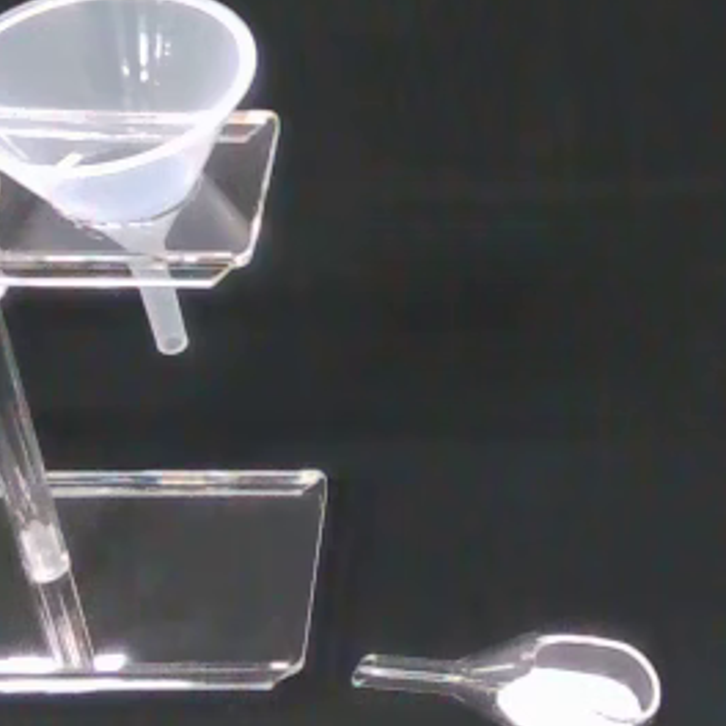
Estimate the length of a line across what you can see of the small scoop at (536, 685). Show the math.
Actual size ≈ 10.8 cm
Edge pixels: (356, 669), (660, 697)
Size in the image = sqrt((660 - 356)^2 + (697 - 669)^2) = 305 px
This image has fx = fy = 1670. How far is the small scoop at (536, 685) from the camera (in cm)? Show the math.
Distance = focal length * actual size / size in the image = 1670 * 10.8 / 305 = 59.1 cm
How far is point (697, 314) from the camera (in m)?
0.74
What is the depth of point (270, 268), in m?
0.77
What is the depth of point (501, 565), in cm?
63.5
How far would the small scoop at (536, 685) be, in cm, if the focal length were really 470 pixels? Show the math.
Distance = focal length * actual size / size in the image = 470 * 10.8 / 305 = 16.6 cm
